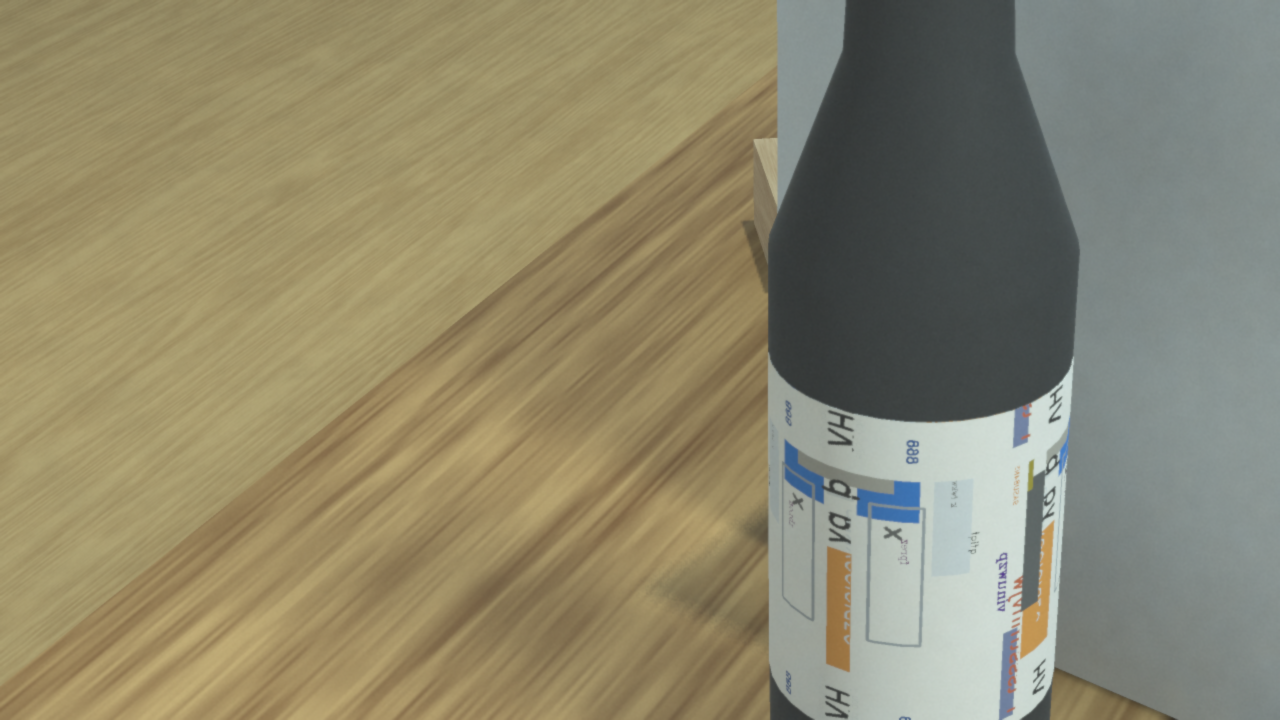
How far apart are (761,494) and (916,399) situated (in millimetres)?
203

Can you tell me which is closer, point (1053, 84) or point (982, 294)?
point (982, 294)

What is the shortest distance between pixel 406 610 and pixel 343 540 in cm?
3.9

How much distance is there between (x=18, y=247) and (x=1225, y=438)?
1.837 metres

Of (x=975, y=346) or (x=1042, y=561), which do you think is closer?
(x=975, y=346)

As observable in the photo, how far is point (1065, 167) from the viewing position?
0.516 metres

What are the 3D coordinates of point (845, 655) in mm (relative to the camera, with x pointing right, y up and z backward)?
(41, -59, -481)

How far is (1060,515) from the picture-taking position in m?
0.482

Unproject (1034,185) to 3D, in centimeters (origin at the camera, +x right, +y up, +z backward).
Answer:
(7.3, 3.2, -44.4)

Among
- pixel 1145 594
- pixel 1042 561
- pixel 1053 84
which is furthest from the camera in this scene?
pixel 1145 594

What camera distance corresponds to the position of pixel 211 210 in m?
2.271

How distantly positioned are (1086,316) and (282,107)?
2036 mm

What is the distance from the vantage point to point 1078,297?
1.727 ft

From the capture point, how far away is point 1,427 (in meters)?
1.915

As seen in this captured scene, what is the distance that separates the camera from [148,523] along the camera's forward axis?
178.1 cm

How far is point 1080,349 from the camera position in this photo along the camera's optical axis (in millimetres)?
532

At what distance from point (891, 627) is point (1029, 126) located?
102mm

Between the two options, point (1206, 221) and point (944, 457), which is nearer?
point (944, 457)

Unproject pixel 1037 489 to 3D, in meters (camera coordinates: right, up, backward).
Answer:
(0.077, -0.025, -0.467)

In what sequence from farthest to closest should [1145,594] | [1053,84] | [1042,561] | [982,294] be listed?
[1145,594] > [1053,84] > [1042,561] > [982,294]

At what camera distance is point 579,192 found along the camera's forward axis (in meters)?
2.282

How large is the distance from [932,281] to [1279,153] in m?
0.089

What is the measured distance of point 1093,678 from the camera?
56.6 cm
